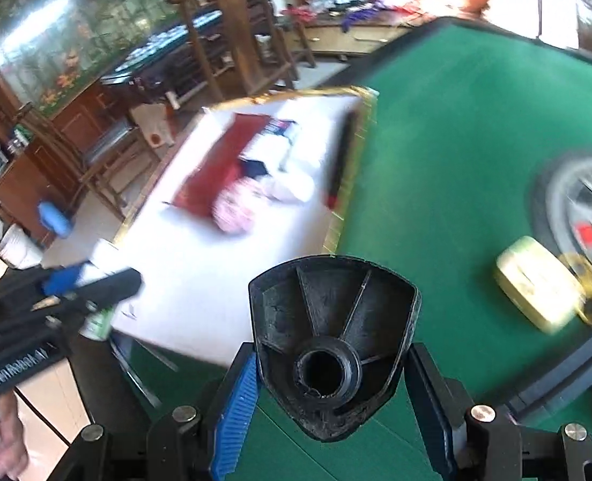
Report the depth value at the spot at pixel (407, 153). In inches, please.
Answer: 12.8 inches.
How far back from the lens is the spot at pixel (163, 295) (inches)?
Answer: 12.0 inches.
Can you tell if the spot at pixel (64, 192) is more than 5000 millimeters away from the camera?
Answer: No.
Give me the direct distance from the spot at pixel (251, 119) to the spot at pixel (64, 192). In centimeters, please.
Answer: 268.6 centimeters.
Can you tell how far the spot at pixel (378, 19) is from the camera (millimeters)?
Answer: 1814 millimeters.
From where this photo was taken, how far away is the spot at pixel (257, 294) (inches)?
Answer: 4.8 inches.
